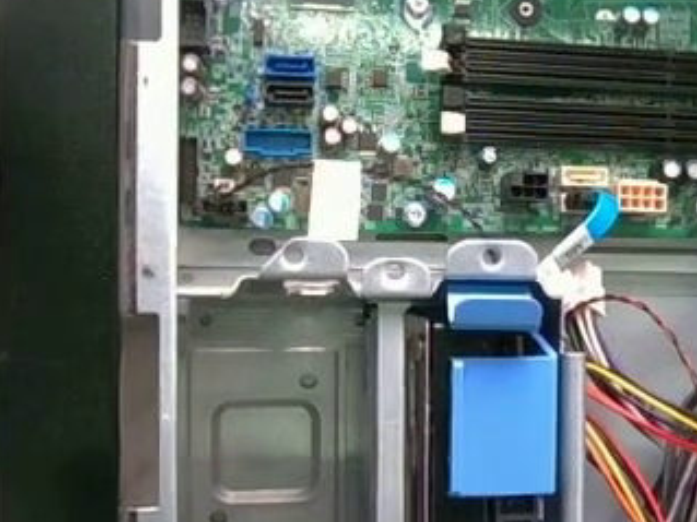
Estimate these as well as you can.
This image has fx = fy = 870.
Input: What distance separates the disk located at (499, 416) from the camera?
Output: 15.8 cm
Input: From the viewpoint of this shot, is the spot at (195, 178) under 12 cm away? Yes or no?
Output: no
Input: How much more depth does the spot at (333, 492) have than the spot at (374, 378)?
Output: 14.6 cm
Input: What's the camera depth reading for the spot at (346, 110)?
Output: 29.8 cm
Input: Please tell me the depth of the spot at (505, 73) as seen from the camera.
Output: 29.6 cm
